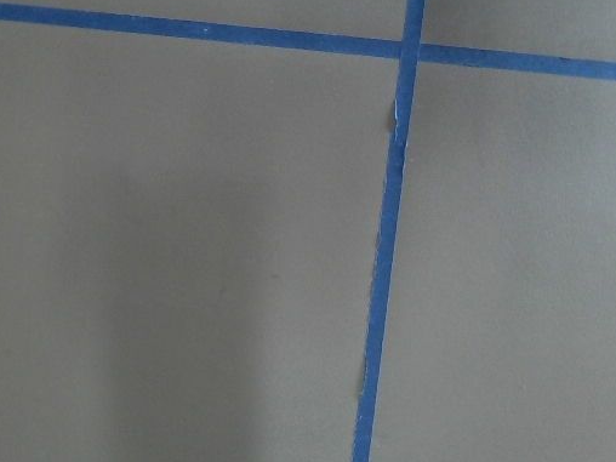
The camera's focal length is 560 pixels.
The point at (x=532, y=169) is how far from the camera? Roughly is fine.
33 cm

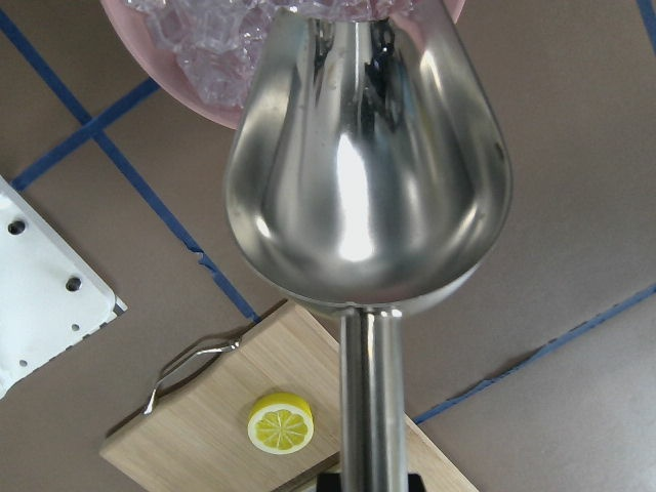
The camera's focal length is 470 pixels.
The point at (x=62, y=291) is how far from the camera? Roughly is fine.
38 cm

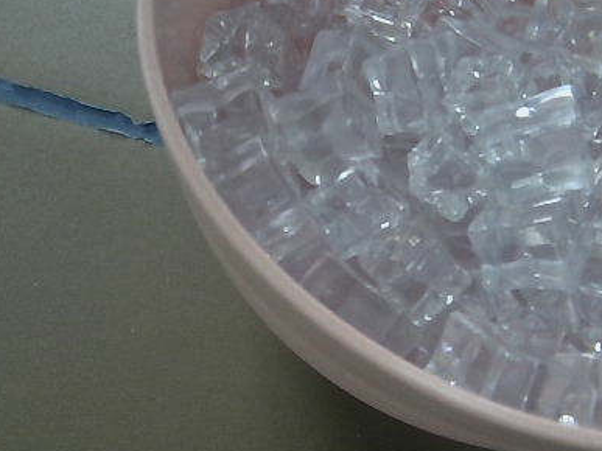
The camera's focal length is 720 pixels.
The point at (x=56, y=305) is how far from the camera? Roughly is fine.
22 cm

